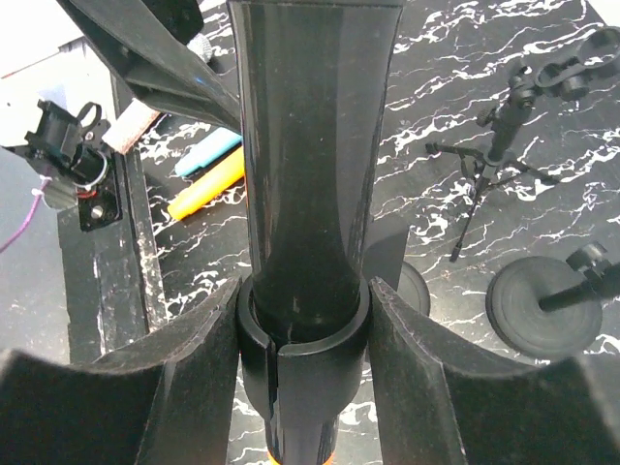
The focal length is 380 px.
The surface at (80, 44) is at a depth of 29 in.
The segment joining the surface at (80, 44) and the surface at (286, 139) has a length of 34 in.
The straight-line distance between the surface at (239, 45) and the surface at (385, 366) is 4 in.
